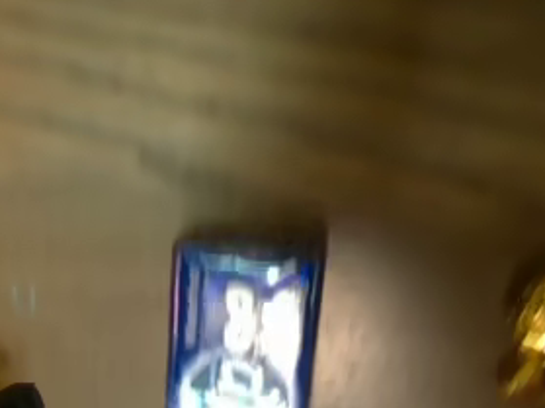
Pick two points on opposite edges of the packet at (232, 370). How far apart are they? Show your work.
Physical size ≈ 3.7 cm
Edges: (168, 367), (311, 374)
Size in the image = √((311 - 168)² + (374 - 367)²) = 143 px
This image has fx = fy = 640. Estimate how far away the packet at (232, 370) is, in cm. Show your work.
Depth = focal length · physical size / size in the image = 640 · 3.7 / 143 = 16.6 cm
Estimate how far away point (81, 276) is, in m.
0.185
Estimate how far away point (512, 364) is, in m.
0.194
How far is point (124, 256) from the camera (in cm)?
18.4
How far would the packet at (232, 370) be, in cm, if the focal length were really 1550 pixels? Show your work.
Depth = focal length · physical size / size in the image = 1550 · 3.7 / 143 = 40.1 cm
